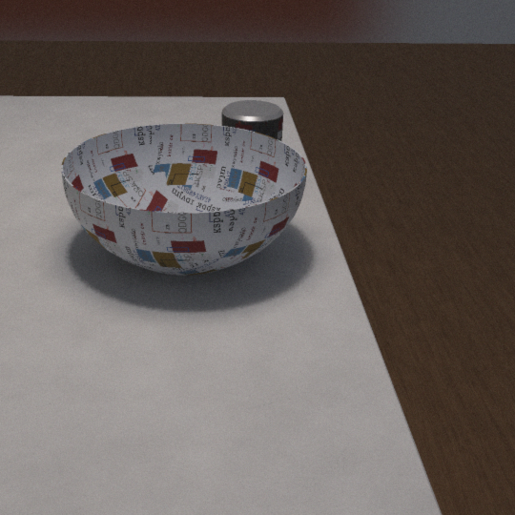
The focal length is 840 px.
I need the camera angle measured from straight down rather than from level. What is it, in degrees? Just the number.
63
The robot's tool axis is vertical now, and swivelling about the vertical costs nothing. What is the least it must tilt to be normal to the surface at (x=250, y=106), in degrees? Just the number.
0
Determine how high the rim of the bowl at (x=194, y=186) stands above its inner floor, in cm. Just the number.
9.4
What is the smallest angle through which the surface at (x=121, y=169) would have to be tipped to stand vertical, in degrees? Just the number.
26
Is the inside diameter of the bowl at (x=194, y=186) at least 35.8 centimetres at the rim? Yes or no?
no
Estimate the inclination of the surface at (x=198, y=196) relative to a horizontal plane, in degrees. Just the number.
43
